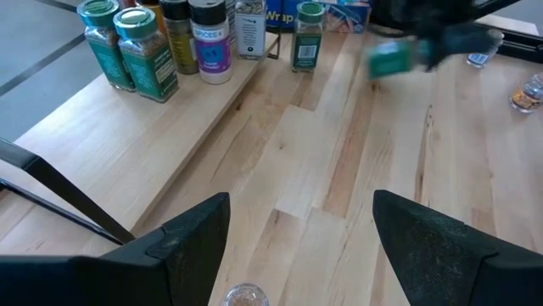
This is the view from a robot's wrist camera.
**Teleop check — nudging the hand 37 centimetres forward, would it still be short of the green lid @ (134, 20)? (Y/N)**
N

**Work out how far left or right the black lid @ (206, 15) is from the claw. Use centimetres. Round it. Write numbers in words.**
nine centimetres to the left

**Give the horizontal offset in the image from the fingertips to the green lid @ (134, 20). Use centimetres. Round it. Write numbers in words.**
sixteen centimetres to the left

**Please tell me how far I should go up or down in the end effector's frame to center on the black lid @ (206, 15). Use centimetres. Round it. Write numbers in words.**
ten centimetres up

